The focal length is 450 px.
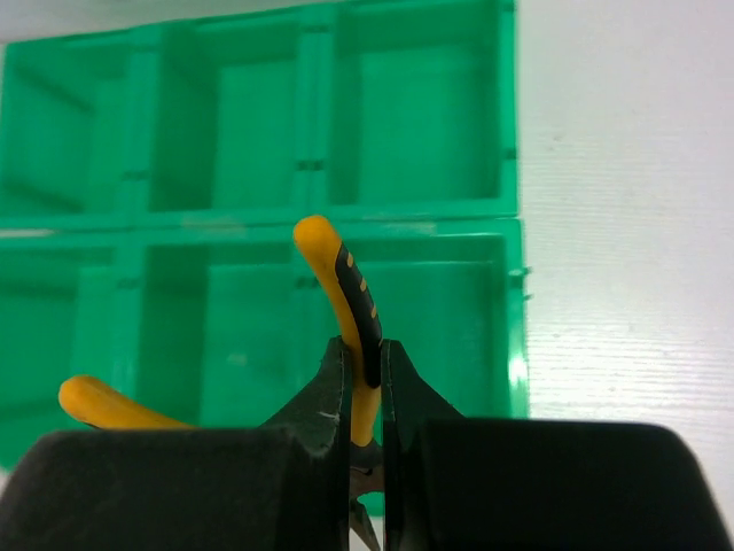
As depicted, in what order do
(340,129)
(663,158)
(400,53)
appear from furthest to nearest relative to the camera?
(400,53), (663,158), (340,129)

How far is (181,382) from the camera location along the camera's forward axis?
31.5 centimetres

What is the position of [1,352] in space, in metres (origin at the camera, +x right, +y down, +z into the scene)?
(-0.256, 0.051, 0.308)

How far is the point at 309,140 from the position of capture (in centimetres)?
26.7

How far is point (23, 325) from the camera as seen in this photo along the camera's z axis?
0.323 meters

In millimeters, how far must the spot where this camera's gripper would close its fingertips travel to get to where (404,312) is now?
172

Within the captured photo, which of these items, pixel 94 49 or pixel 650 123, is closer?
pixel 650 123

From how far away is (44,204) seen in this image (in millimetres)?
342

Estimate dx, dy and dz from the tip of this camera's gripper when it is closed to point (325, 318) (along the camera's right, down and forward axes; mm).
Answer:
(-25, 0, 113)

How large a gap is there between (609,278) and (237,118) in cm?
30.6

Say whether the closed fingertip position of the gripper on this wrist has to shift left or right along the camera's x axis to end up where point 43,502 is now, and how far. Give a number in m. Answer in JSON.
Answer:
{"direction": "left", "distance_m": 0.021}

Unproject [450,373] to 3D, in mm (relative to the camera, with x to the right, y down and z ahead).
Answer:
(53, 65, 308)

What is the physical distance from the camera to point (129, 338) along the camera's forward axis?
0.916 ft

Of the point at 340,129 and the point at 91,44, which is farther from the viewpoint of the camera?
the point at 91,44

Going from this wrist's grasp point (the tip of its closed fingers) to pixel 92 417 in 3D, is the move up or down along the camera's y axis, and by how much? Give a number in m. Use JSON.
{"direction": "down", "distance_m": 0.023}

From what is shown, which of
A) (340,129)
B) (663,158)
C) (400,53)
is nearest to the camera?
(340,129)

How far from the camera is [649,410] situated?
29.2 centimetres

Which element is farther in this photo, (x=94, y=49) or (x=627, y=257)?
(x=94, y=49)

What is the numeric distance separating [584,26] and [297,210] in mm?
260

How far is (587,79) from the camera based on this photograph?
0.328 metres

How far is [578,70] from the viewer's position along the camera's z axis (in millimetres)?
330

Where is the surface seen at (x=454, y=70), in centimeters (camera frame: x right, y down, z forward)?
(6.1, -15.4, 33.3)

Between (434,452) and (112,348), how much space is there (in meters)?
0.301

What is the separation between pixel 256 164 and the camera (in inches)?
13.99

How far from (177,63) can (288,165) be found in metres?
0.103

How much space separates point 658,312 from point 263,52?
1.141 feet

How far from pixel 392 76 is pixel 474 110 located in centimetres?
6.8
